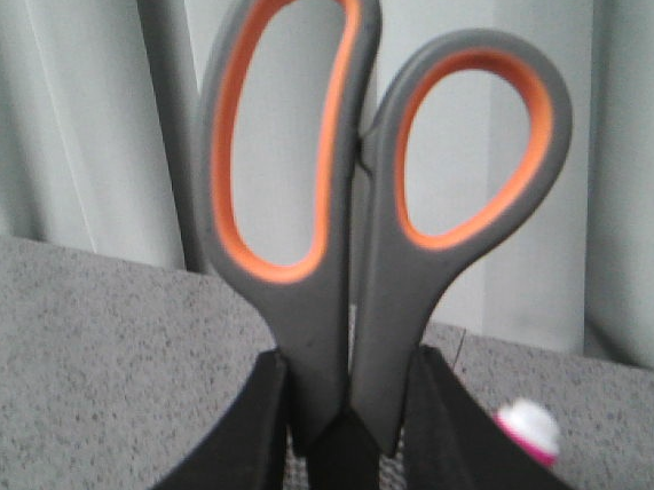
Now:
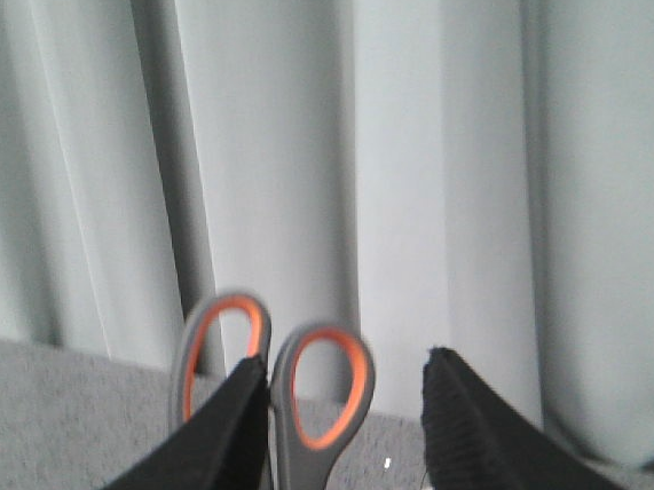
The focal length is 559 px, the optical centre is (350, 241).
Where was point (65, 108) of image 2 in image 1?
out of view
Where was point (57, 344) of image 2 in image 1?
[38, 239]
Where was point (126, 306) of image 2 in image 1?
[110, 191]
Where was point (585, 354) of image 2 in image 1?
[638, 251]
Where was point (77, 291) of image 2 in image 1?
[57, 179]
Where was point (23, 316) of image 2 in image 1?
out of view
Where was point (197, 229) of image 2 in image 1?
[189, 104]
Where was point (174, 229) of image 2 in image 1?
[163, 104]
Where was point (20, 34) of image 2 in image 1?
out of view
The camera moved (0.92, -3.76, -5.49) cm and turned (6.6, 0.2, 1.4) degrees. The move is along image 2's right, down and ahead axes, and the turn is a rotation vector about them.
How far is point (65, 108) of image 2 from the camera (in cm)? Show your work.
Same point in image 1: out of view, so can't triangulate
Estimated depth: about 40.5 cm
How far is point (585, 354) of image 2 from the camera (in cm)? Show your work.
Same point in image 1: (638, 251)
Lens distortion: small
With the camera's turn undone = (638, 251) rotated by (-6.6, -0.2, -1.4) degrees = (639, 309)
Parallax in x = 639 - 585 = 54 px
Pixels from centre = 639 - 350 = 289 px
Depth = (focal length * move right - pixels from centre * move ahead) / parallax = (559 * 0.92 - 289 * (-5.49)) / 54 = (514.28 - (-1586.61)) / 54 = 2100.89 / 54 = 38.9 cm
